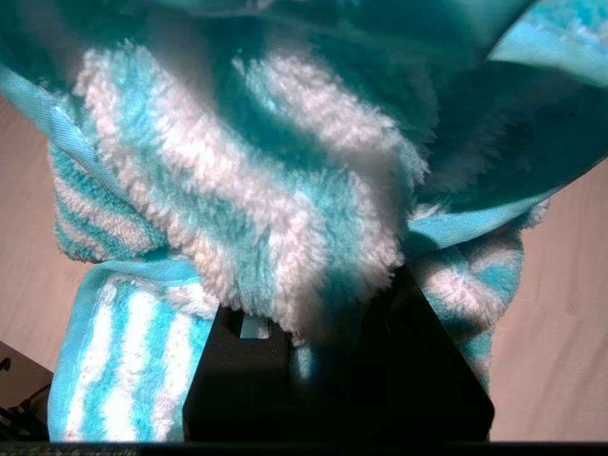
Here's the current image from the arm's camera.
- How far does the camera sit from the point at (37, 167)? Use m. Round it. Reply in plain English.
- About 0.31 m.
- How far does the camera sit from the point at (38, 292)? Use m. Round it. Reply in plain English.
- About 0.28 m.
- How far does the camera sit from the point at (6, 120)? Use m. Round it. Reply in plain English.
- About 0.33 m.
